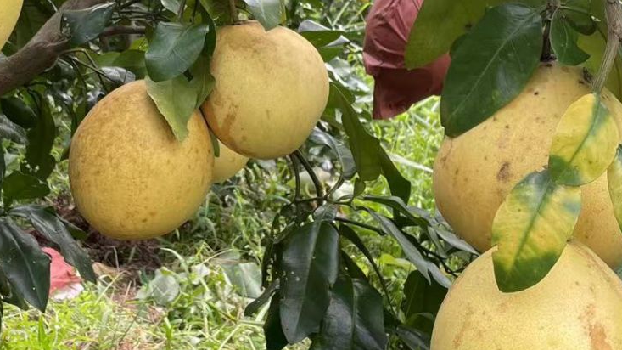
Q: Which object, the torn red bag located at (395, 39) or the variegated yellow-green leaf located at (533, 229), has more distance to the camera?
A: torn red bag
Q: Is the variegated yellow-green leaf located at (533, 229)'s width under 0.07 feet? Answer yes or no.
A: No
